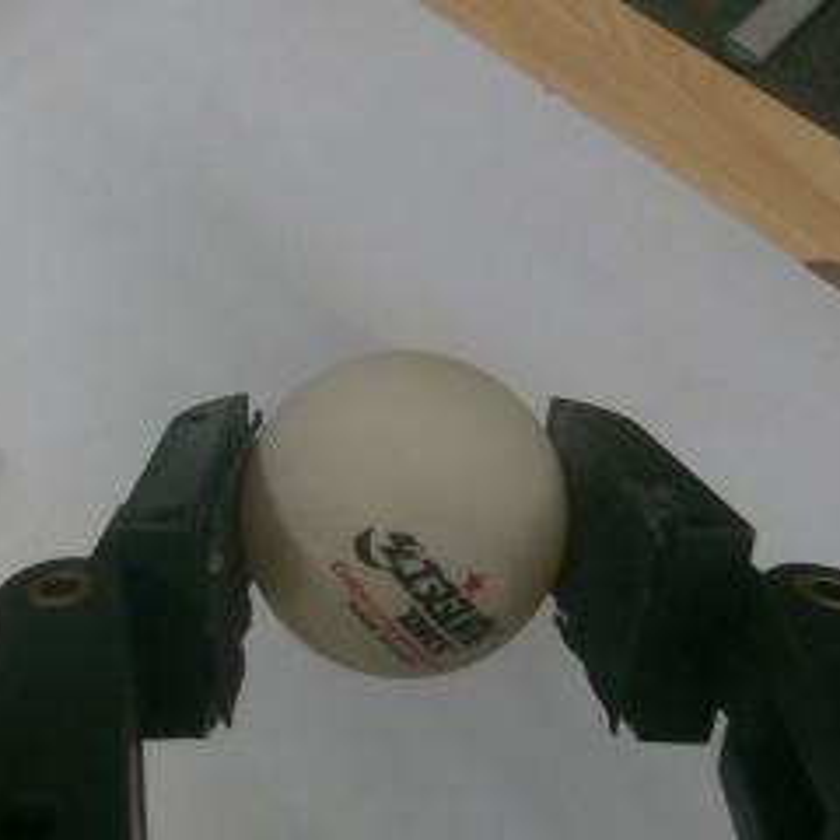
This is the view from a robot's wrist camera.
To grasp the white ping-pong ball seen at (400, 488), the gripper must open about 3.8 cm.
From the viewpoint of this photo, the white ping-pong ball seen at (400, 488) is 8.4 cm away.
